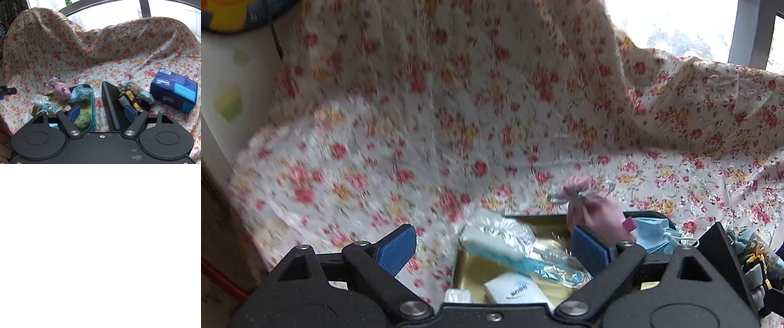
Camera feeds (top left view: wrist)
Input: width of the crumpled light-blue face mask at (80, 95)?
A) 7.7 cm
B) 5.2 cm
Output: B) 5.2 cm
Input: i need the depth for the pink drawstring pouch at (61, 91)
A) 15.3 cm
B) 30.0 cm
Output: B) 30.0 cm
